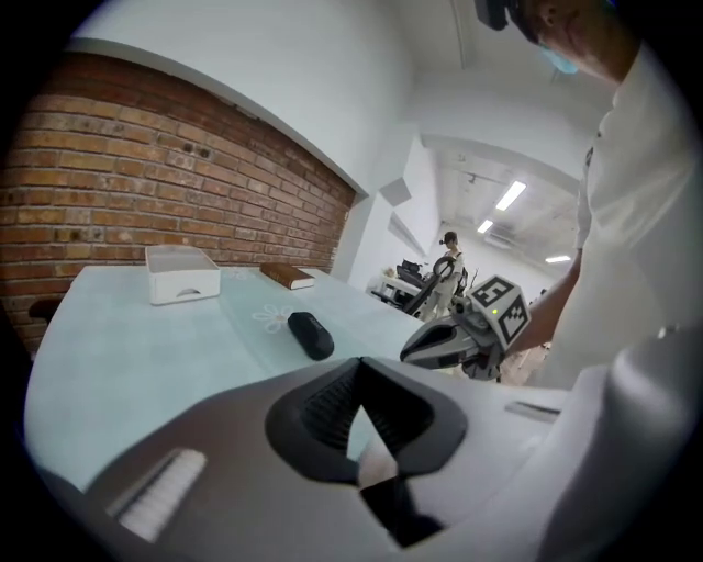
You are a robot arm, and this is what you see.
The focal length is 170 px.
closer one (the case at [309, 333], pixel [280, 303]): case at [309, 333]
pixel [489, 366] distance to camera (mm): 181
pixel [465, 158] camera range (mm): 2168
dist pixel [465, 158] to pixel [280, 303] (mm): 3484
